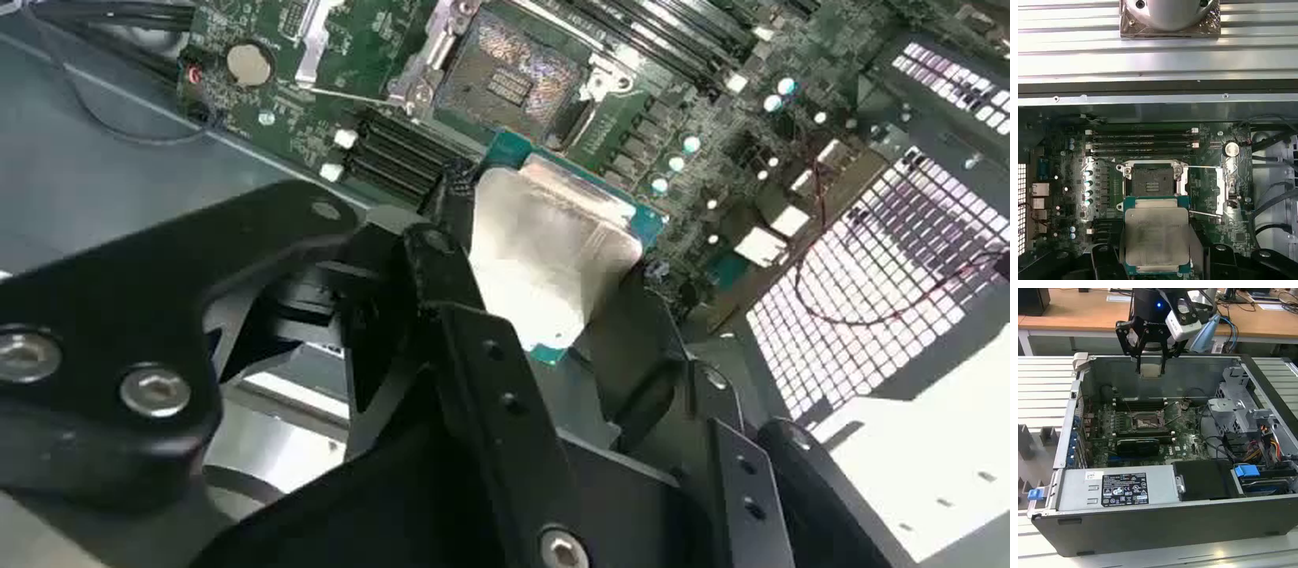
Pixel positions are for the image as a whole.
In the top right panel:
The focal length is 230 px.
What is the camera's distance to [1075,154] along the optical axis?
0.327 metres

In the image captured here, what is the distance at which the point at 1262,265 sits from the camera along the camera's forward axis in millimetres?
105

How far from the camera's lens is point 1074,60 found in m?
0.364

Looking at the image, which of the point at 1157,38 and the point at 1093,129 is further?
the point at 1157,38

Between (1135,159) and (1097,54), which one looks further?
(1097,54)

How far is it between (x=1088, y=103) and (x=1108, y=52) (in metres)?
0.214

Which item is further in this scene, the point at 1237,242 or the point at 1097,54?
the point at 1097,54

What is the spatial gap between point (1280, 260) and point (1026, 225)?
289mm

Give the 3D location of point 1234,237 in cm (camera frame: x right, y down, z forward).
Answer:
(10.6, 13.6, 32.7)

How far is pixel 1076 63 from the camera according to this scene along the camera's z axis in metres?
0.363

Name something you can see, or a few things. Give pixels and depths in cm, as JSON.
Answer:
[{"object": "cpu cover", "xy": [1219, 191], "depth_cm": 33.1}]

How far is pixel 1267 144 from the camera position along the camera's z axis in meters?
0.350

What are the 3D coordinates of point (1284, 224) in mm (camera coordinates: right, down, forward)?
(183, 122, 342)

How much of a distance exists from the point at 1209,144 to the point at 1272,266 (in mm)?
242

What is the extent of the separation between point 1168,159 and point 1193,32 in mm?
202

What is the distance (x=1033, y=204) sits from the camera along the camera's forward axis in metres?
0.292

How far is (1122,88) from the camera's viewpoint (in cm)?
18.6

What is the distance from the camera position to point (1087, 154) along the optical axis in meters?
0.308
